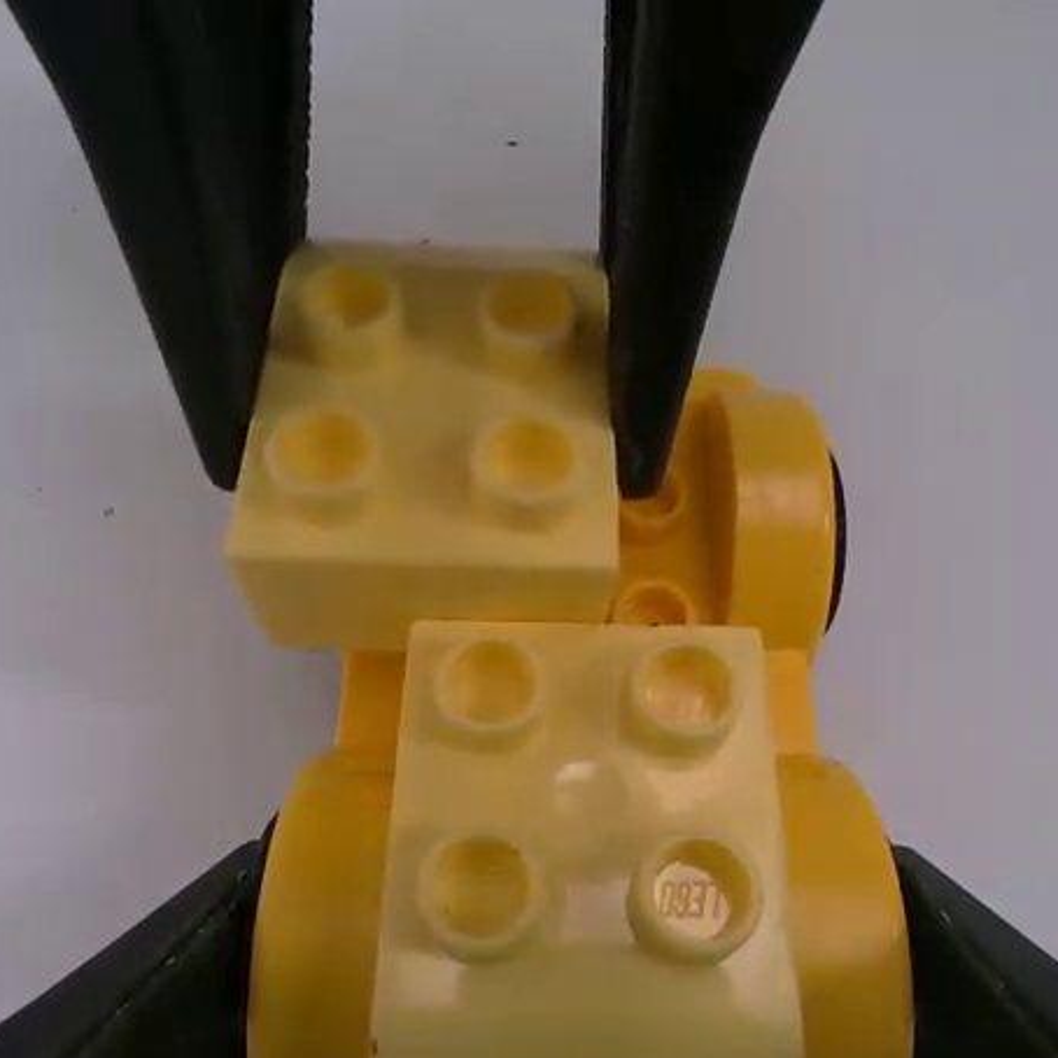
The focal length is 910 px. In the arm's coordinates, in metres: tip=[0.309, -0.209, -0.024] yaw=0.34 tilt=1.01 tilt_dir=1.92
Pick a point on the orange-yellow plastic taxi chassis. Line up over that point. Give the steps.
Orange-yellow plastic taxi chassis: at (336, 933)
Spot straight below the gripper: (569, 898)
Gap right in the image ~ -0.019 m
Gap up in the image ~ -0.007 m
Image right, in the arm's axes = (cos(yaw), sin(yaw)) = (cos(0.34), sin(0.34)) = (0.943, 0.333)
Image up, in the arm's axes = (-sin(yaw), cos(yaw)) = (-0.333, 0.943)
Move = gap right * image right + gap up * image up = -0.019 * (0.943, 0.333) + (-0.007) * (-0.333, 0.943) = (-0.016, -0.013) m
Target = tip + move = (0.309, -0.209) + (-0.016, -0.013) = (0.293, -0.222) m
Length of the move = sqrt((-0.016)**2 + (-0.013)**2) = 0.021 m
Lined up before the move (within 0.02 m)? 0.021 >= 0.02, so no
